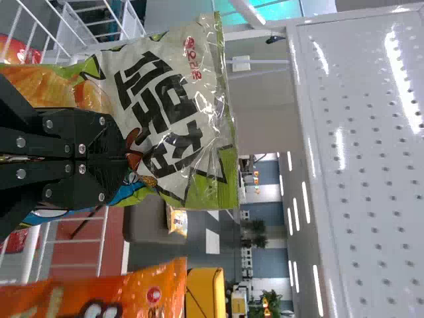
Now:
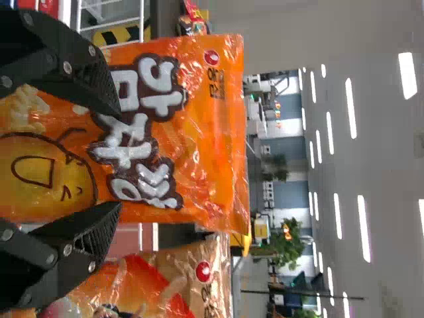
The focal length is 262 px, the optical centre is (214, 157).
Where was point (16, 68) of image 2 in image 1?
on the gripper
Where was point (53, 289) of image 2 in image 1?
on the gripper
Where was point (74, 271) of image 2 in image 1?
on the gripper
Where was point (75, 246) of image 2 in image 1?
on the gripper
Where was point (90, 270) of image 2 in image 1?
on the gripper
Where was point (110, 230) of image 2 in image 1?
on the gripper
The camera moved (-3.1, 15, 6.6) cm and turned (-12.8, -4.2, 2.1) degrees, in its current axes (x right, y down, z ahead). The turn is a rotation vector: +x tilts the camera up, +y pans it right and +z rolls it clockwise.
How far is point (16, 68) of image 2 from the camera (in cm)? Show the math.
In image 1: it moves with the camera, so can't triangulate
Estimated depth ≈ 9.4 cm
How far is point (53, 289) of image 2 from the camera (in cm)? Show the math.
In image 1: it moves with the camera, so can't triangulate
Estimated depth ≈ 10.5 cm
